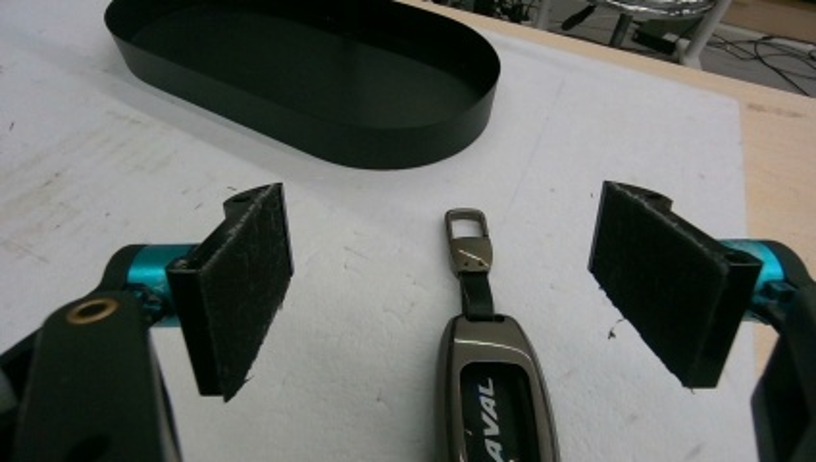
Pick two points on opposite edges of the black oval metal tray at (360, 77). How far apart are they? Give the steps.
True size ≈ 23.0 cm
Edges: (154, 84), (495, 84)
Size in the image = 495 − 154 = 341 px
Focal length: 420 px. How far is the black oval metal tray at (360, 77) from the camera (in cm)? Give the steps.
Distance from the camera = focal length × true size / size in the image = 420 × 23.0 / 341 = 28.3 cm
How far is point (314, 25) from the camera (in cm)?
35.4
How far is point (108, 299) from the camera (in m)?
0.067
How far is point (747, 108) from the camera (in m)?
0.309
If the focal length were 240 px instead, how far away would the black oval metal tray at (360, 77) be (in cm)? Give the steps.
Distance from the camera = focal length × true size / size in the image = 240 × 23.0 / 341 = 16.2 cm
